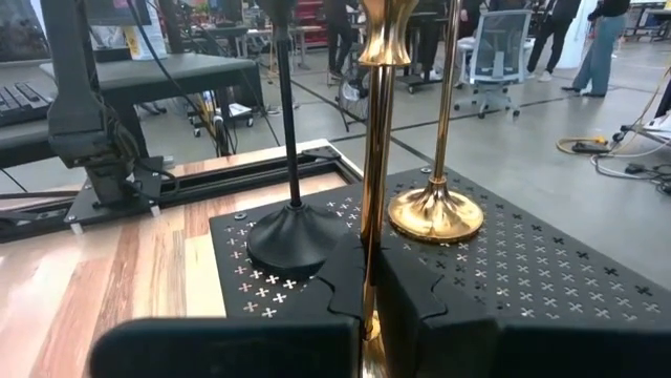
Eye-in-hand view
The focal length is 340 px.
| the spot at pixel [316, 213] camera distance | 0.22 m |
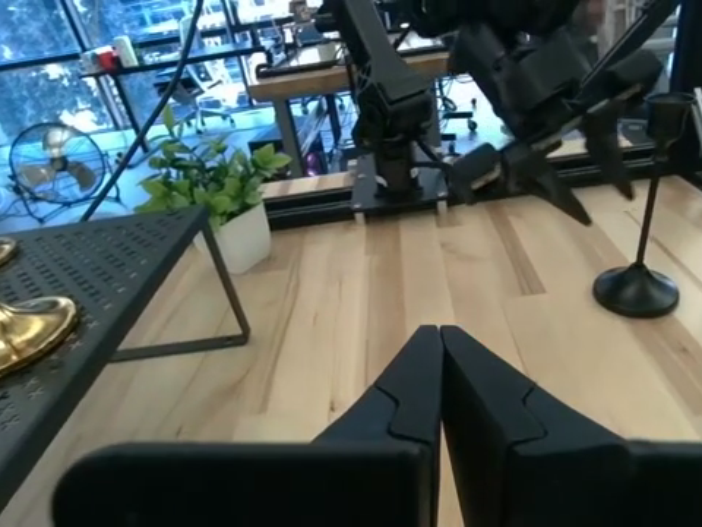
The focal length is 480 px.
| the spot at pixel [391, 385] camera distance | 0.07 m |
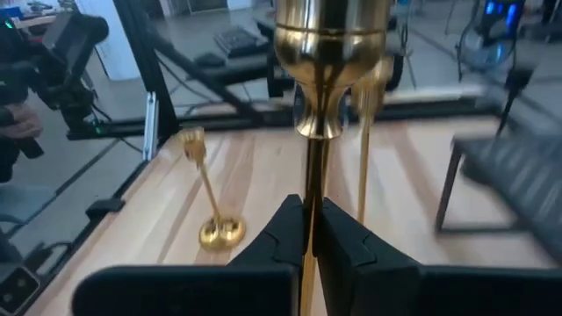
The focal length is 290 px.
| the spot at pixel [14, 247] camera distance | 0.36 m |
